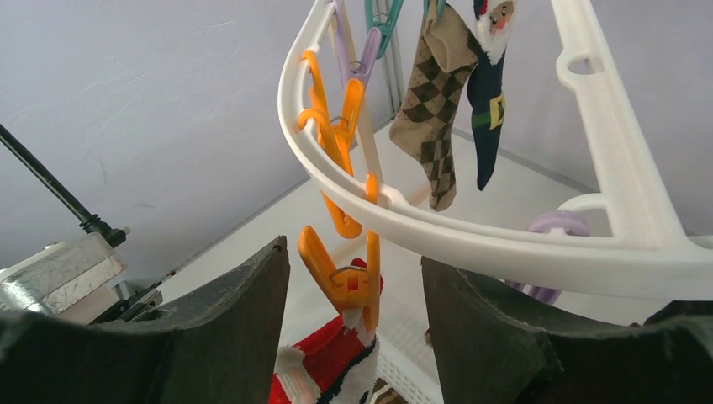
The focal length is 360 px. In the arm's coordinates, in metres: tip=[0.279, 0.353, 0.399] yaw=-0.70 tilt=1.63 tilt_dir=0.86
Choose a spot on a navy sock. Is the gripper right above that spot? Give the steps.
Navy sock: at (488, 93)
Going straight down, the gripper lands at: (355, 243)
Offset right in the picture ≈ 0.111 m
Offset up in the picture ≈ 0.231 m
Picture right, in the arm's axes = (cos(yaw), sin(yaw)) = (cos(-0.70), sin(-0.70)) = (0.765, -0.644)
Picture up, in the arm's axes = (-sin(yaw), cos(yaw)) = (0.644, 0.765)
Move = offset right × picture right + offset up × picture up = 0.111 × (0.765, -0.644) + 0.231 × (0.644, 0.765) = (0.234, 0.105) m
Goal = tip + move = (0.279, 0.353) + (0.234, 0.105) = (0.513, 0.458) m
Length of the move = √(0.234² + 0.105²) = 0.256 m
Lined up (within 0.02 m)? 0.256 ≥ 0.02, so no
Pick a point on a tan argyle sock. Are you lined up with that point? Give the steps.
Tan argyle sock: at (433, 101)
Going straight down, the gripper lands at: (355, 243)
Offset right in the picture ≈ 0.058 m
Offset up in the picture ≈ 0.227 m
Picture right, in the arm's axes = (cos(yaw), sin(yaw)) = (cos(-0.70), sin(-0.70)) = (0.765, -0.644)
Picture up, in the arm's axes = (-sin(yaw), cos(yaw)) = (0.644, 0.765)
Move = offset right × picture right + offset up × picture up = 0.058 × (0.765, -0.644) + 0.227 × (0.644, 0.765) = (0.191, 0.136) m
Goal = tip + move = (0.279, 0.353) + (0.191, 0.136) = (0.470, 0.489) m
Length of the move = √(0.191² + 0.136²) = 0.234 m
Lined up (within 0.02 m)? 0.234 ≥ 0.02, so no
